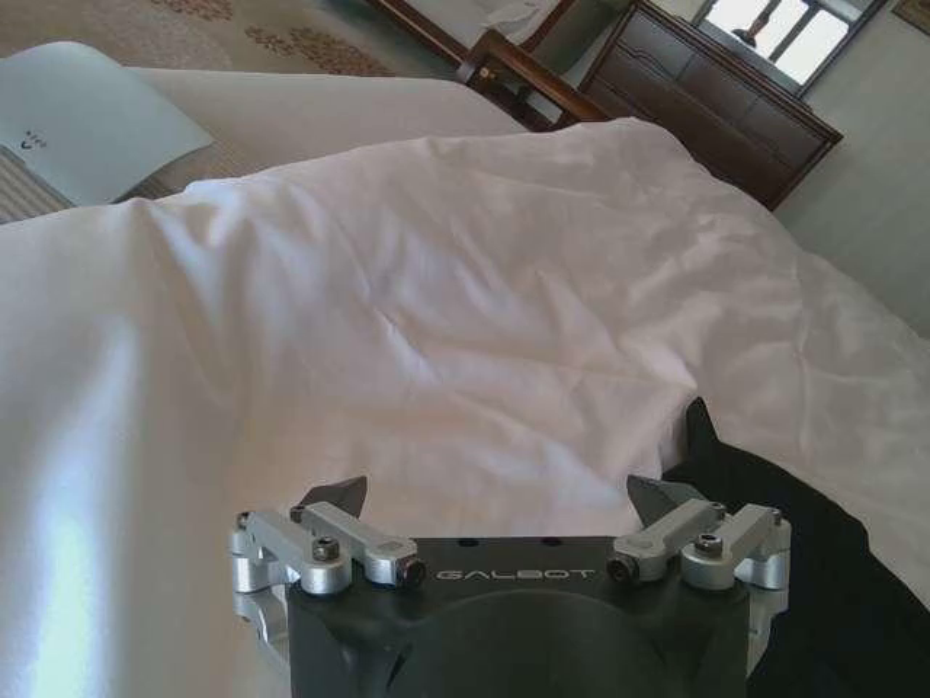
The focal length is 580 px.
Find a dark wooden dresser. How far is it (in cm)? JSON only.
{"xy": [660, 71], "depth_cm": 263.4}
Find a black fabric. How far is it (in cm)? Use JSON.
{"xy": [850, 636], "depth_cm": 34.8}
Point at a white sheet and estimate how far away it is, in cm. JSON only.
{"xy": [480, 323], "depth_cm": 40.0}
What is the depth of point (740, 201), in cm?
124.7
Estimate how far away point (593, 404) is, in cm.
37.9
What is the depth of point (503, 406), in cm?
34.6
